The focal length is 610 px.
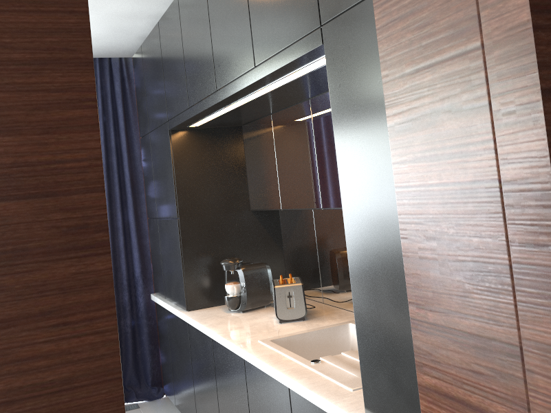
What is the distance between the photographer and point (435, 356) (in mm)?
1249

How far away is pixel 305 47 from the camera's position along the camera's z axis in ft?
6.28

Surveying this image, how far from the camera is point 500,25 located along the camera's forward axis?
3.19 feet

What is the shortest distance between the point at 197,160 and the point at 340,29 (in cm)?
218

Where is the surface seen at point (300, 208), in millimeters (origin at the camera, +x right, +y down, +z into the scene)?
(133, 9, 3202)

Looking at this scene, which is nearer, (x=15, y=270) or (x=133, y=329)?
(x=15, y=270)

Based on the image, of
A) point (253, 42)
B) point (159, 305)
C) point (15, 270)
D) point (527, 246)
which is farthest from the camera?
point (159, 305)

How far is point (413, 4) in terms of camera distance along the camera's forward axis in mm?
1167

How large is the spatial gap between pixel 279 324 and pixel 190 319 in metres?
0.66

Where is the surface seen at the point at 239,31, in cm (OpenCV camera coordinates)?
(-15, -71, 243)

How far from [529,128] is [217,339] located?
2.36 metres

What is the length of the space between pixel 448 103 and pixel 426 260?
323 millimetres

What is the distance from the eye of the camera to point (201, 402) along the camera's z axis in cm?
360

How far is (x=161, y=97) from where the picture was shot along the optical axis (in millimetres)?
3775

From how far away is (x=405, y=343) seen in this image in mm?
1596

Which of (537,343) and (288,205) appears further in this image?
(288,205)

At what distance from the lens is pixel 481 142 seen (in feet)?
3.44

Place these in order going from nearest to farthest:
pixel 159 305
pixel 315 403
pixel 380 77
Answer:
pixel 380 77, pixel 315 403, pixel 159 305

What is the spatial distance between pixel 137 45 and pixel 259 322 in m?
2.19

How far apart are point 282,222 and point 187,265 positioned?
668 mm

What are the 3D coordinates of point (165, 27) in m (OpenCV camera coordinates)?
(-0.65, -1.06, 3.52)

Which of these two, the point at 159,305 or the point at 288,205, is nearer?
the point at 288,205

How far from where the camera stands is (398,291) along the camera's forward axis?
1.60 m
